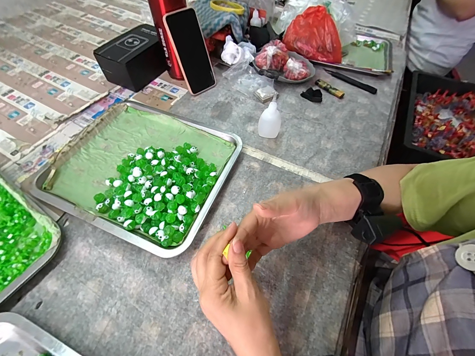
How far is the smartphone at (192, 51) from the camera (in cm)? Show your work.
Edges: (177, 10), (204, 92)
Actual span parallel to the image plane ≈ 20.0 cm
Span in pixels = √((204 - 177)² + (92 - 10)²) = 86 px
Focal length ≈ 210 px
Depth = focal length · actual span / span in pixels = 210 · 20.0 / 86 = 48.8 cm
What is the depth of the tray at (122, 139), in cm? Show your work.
Edges: (40, 169), (191, 243)
Actual span parallel to the image plane ≈ 31.7 cm
Span in pixels = √((191 - 40)² + (243 - 169)²) = 168 px
Depth = focal length · actual span / span in pixels = 210 · 31.7 / 168 = 39.6 cm
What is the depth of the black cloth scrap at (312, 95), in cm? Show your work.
Edges: (300, 94), (322, 99)
Actual span parallel to the image plane ≈ 5.7 cm
Span in pixels = √((322 - 300)² + (99 - 94)²) = 23 px
Depth = focal length · actual span / span in pixels = 210 · 5.7 / 23 = 52.0 cm
